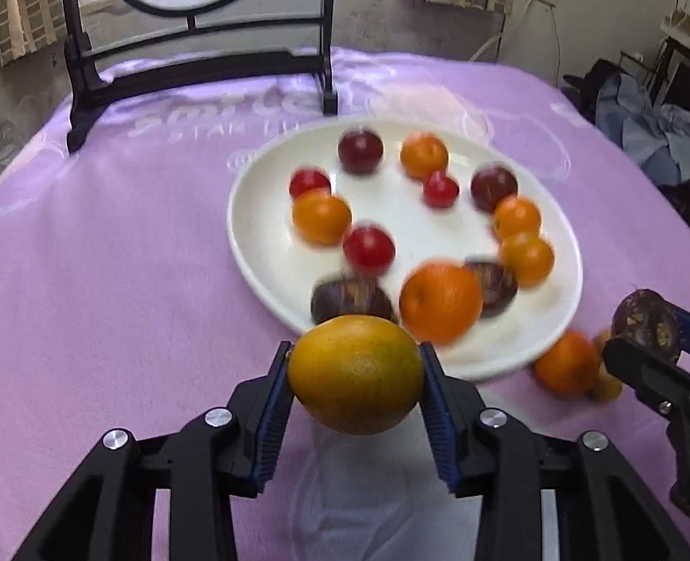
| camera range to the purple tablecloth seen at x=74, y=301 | 19.9 centimetres |
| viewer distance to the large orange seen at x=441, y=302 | 16.9 centimetres |
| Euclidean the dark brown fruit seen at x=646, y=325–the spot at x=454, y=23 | 113.3 centimetres |
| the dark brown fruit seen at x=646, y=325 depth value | 10.4 centimetres |
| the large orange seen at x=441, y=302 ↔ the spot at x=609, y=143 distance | 49.7 centimetres |
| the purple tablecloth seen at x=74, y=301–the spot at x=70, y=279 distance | 2.4 centimetres |
